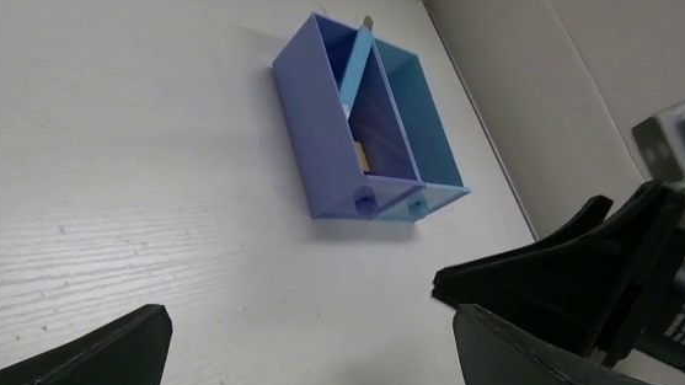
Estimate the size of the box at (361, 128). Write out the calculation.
Real size ≈ 20.5 cm
Edge pixels: (318, 14), (397, 221)
Size in the image = √((397 − 318)² + (221 − 14)²) = 222 px
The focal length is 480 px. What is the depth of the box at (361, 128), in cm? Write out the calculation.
Distance from the camera = focal length × real size ÷ size in the image = 480 × 20.5 ÷ 222 = 44.3 cm
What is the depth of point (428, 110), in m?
0.501
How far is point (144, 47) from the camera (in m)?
0.378
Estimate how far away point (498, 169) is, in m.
0.710
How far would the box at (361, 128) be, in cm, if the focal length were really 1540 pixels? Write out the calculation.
Distance from the camera = focal length × real size ÷ size in the image = 1540 × 20.5 ÷ 222 = 142.2 cm
